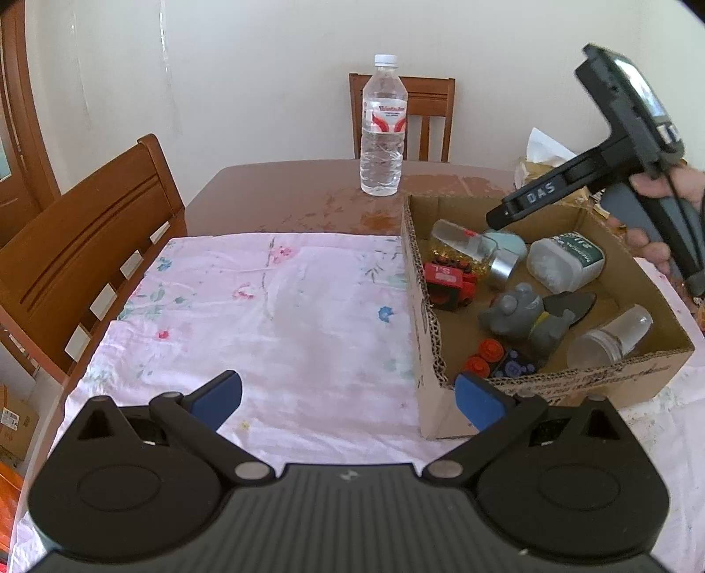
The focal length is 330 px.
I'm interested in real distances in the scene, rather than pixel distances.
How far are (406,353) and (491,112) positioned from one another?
122.3 cm

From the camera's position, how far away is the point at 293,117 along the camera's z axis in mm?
1123

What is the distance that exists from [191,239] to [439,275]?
32.7 cm

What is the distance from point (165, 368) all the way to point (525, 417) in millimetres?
279

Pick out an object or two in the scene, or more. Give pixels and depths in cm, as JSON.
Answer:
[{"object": "pink cloth", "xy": [265, 318], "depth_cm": 30.2}, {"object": "cardboard box", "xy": [551, 384], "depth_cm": 16.3}, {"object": "pale blue ball", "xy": [511, 240], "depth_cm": 33.8}, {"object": "glitter bottle", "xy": [472, 254], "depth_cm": 29.9}]

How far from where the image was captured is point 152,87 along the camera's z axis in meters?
0.98

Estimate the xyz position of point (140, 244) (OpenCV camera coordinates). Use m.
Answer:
(-0.336, -0.084, 0.450)

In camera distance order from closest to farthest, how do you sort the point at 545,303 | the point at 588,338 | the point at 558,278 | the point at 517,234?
the point at 588,338
the point at 545,303
the point at 558,278
the point at 517,234

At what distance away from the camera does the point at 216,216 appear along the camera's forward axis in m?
0.46

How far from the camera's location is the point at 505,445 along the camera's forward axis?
0.07m

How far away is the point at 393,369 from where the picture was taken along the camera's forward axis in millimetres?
261

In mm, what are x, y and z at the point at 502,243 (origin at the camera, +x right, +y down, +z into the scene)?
(171, -58, 336)

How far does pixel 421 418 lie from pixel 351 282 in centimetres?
16.4

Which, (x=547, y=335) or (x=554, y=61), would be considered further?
(x=554, y=61)

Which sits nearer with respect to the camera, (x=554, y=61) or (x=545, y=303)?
(x=545, y=303)

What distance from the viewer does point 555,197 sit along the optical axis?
0.18m

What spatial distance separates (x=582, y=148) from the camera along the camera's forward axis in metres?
1.10

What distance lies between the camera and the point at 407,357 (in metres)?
0.27
